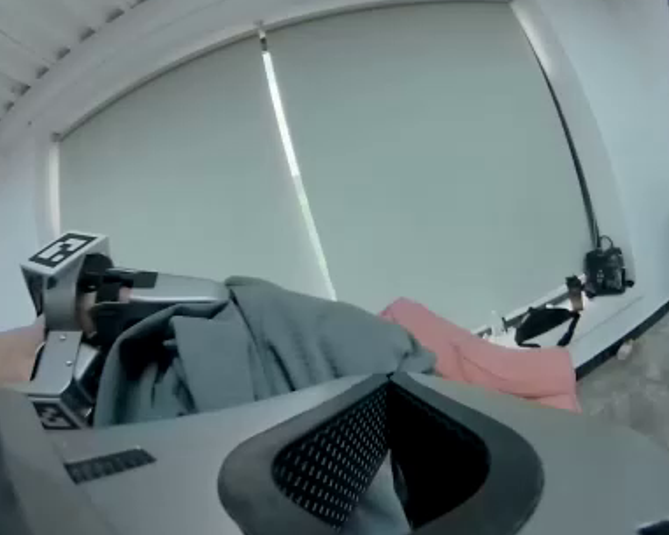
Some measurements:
How much distance separates the camera from the spot at column 529, row 20? (Unit: meters)
0.97
What is the depth value of the spot at column 506, row 239? (Unit: meters)
1.24
How far is the spot at column 531, row 93 from me, looking through this camera? (Unit: meters)
1.12
What's the depth of the spot at column 209, row 62 in this frame? (Unit: meters)
1.26
Taking depth into account, what's the distance between the spot at column 506, row 239 and the spot at column 248, row 92? (Unit: meters)
1.63
What depth would a depth sensor at the camera report for the spot at column 248, row 92? (Unit: meters)
1.26
